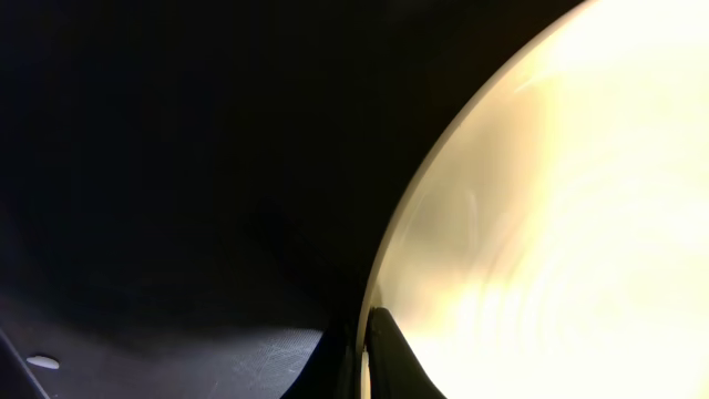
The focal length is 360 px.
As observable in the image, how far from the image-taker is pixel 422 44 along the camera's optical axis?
0.080 metres

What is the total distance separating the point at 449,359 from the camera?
0.330ft

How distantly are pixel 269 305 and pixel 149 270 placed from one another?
30 millimetres

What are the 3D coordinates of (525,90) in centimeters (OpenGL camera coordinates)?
(3.8, 2.5, -8.1)

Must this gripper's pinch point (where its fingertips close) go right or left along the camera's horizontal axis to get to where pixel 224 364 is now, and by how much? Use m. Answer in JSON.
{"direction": "left", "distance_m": 0.034}

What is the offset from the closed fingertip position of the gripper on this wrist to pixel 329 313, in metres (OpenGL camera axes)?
(-0.006, 0.004, -0.001)

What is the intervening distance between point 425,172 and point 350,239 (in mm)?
25

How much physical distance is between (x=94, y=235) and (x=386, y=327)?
6.8 cm

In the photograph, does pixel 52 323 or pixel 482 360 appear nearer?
pixel 52 323

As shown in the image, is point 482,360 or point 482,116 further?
point 482,360

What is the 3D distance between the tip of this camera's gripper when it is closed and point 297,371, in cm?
2.2

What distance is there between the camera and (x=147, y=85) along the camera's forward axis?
0.073 meters

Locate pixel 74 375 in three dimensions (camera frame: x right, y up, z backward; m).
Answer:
(-0.070, -0.043, -0.088)

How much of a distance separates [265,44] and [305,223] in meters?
0.041

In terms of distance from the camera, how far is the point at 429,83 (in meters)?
0.082

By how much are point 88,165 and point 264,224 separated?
0.038m

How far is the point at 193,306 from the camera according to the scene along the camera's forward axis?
88 millimetres

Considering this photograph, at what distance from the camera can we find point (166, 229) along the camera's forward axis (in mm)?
82

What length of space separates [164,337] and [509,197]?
92 mm

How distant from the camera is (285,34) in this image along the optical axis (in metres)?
0.075

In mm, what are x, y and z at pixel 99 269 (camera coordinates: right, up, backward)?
(-59, -16, -81)

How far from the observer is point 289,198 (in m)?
0.085

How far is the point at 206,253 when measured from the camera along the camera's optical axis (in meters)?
0.085
